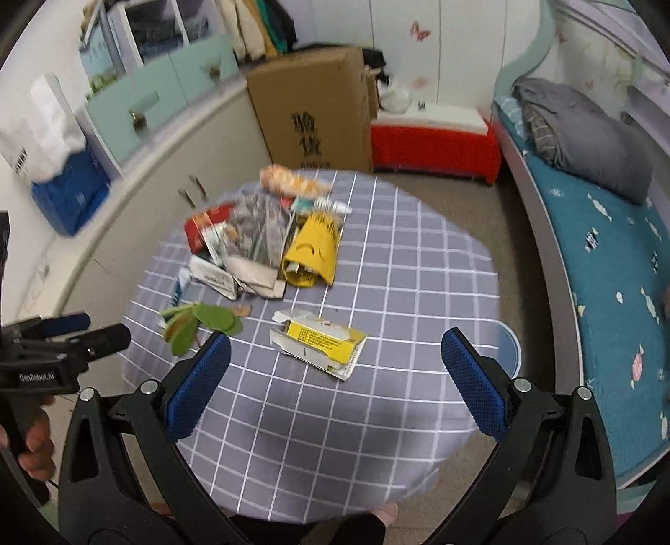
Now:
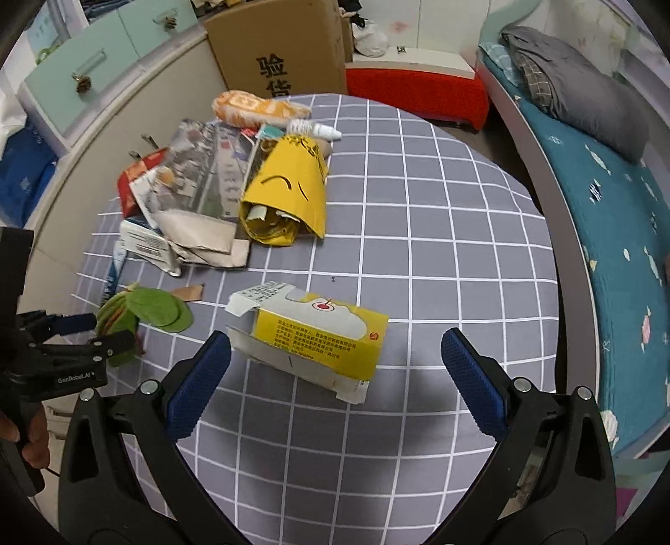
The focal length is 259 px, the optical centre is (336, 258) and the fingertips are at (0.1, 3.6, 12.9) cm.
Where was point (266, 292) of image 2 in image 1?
[294, 314]
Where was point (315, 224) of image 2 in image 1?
[327, 276]
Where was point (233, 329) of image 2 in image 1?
[274, 330]
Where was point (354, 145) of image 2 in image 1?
[361, 218]
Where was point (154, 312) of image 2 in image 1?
[216, 321]
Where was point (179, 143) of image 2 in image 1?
[239, 209]
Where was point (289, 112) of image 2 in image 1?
[316, 190]
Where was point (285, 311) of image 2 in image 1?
[305, 323]
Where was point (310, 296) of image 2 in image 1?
[320, 318]
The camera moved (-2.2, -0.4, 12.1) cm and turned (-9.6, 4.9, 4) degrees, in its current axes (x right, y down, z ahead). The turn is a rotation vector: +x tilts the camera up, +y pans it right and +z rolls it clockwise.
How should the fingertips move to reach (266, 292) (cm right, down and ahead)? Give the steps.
In image 1: (294, 314)
Lens distortion: too large to triangulate
Estimated depth ≈ 16.6 cm
Right of the camera ≈ -4.6 cm
Down from the camera ≈ 2.3 cm
Offset = (right, down, depth) − fingertips = (-4.6, 2.3, 16.6) − (0.1, 3.6, 12.9) = (-4.7, -1.3, 3.7) cm
If I closed now, would that point be between the fingertips? no
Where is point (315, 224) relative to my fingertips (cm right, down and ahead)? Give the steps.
In image 1: (327, 276)
Lens distortion: too large to triangulate
Estimated depth ≈ 18.9 cm
Right of the camera = (x − centre x) × depth / focal length = (315 − 336) × 18.9 / 259 = -1.5 cm
Down from the camera = (y − centre y) × depth / focal length = (224 − 258) × 18.9 / 259 = -2.5 cm
Offset = (right, down, depth) − fingertips = (-1.5, -2.5, 18.9) − (0.1, 3.6, 12.9) = (-1.6, -6.1, 6.0) cm
If I closed now, would that point be between the fingertips? no
